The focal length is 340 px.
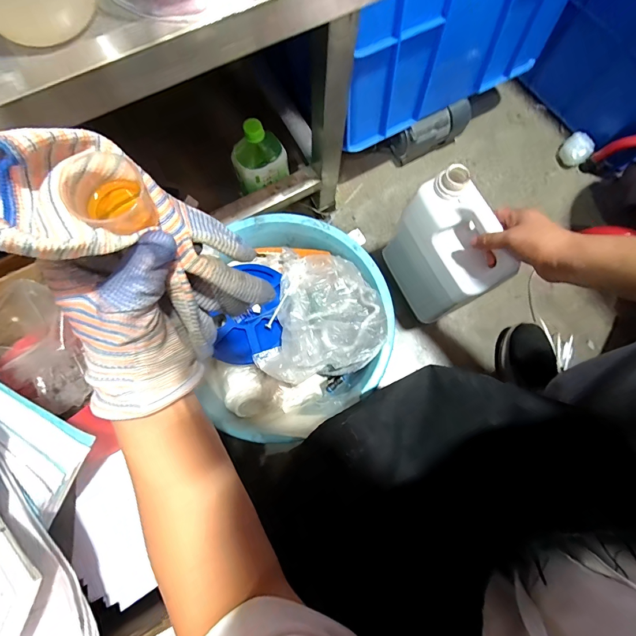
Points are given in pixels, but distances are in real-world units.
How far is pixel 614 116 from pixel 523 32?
12.98 inches

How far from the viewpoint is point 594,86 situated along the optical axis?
0.758 meters

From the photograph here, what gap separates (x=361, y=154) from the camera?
2.472 ft

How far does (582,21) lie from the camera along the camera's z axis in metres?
0.673

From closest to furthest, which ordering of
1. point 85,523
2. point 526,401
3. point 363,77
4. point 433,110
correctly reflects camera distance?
1. point 526,401
2. point 85,523
3. point 363,77
4. point 433,110

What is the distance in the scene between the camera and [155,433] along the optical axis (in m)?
0.235

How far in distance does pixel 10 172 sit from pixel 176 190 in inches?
25.04

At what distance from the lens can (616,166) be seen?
29.89 inches

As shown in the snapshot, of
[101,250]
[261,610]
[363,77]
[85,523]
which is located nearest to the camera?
[101,250]

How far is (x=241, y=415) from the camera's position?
1.703 ft

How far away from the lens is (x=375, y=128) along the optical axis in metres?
0.635

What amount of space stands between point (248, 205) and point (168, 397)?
0.441 meters

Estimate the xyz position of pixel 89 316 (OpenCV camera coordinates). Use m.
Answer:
(-0.131, -0.001, 0.194)

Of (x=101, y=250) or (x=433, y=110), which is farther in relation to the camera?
(x=433, y=110)

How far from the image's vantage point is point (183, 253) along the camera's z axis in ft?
0.665

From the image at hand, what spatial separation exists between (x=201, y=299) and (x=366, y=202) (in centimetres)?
57.7

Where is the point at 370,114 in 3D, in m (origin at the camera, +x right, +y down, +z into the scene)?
(0.094, -0.366, 0.606)

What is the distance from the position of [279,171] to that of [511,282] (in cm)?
50.6

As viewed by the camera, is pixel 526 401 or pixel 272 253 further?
pixel 272 253

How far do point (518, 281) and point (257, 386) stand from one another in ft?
1.825

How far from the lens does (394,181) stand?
2.476 ft

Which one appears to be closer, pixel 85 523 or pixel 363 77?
pixel 85 523

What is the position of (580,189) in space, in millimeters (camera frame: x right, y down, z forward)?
(594, -292, 764)
